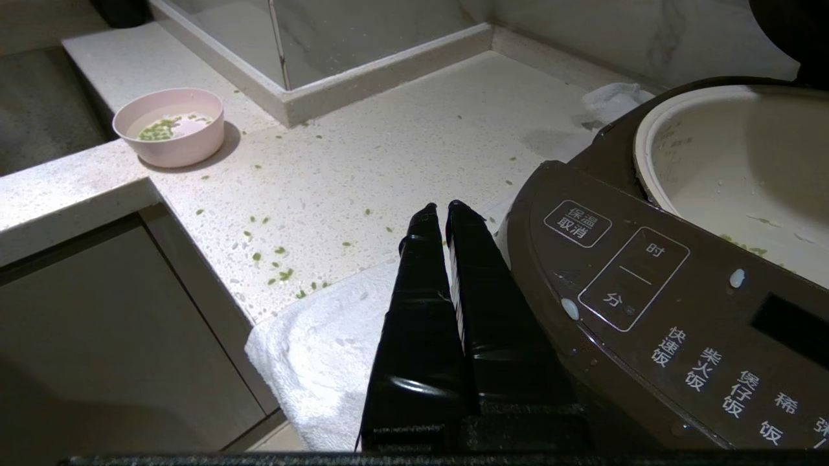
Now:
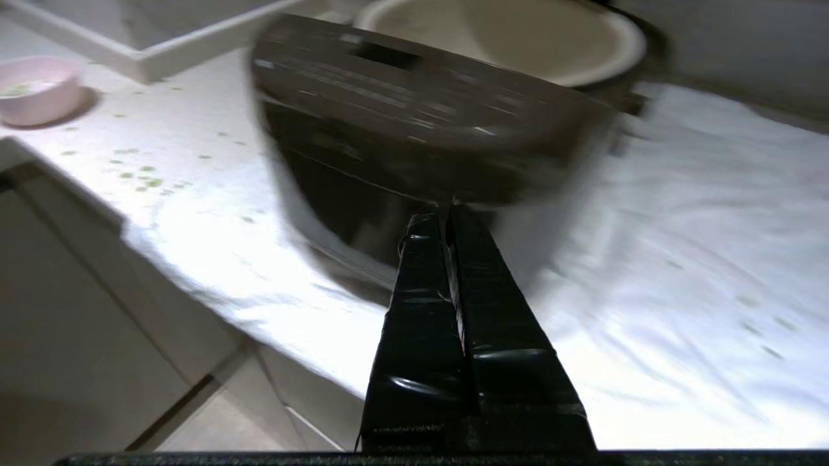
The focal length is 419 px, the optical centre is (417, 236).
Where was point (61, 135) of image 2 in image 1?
[195, 185]
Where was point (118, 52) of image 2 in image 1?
[266, 88]
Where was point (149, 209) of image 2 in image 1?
[280, 321]
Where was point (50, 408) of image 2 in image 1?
[138, 430]
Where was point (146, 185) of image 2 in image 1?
[278, 276]
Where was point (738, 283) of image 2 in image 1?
out of view
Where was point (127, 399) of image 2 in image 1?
[207, 424]
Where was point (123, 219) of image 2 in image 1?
[250, 324]
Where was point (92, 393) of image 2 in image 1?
[177, 417]
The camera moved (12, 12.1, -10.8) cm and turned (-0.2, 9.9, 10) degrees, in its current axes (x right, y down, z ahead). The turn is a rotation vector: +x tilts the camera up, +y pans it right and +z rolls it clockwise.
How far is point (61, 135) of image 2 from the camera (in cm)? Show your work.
In image 1: (195, 185)
Lens distortion: small
Without the rotation = (195, 185) rotated by (0.2, -9.9, -10) degrees = (85, 228)
Disparity in y = 228 - 135 = 93 px
Pixels from centre = 228 - 236 = -8 px
Depth = (focal length * move down - pixels from centre * move ahead) / disparity = (419 * 12.1 - (-8) * (-10.8)) / 93 = (5069.9 - 86.4) / 93 = 4983.5 / 93 = 53.6 cm
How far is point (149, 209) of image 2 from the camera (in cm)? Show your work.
In image 1: (280, 321)
Lens distortion: small
Without the rotation = (280, 321) rotated by (0.2, -9.9, -10) degrees = (213, 356)
Disparity in y = 356 - 209 = 147 px
Pixels from centre = 356 - 236 = 120 px
Depth = (focal length * move down - pixels from centre * move ahead) / disparity = (419 * 12.1 - 120 * (-10.8)) / 147 = (5069.9 - (-1296)) / 147 = 6365.9 / 147 = 43.3 cm
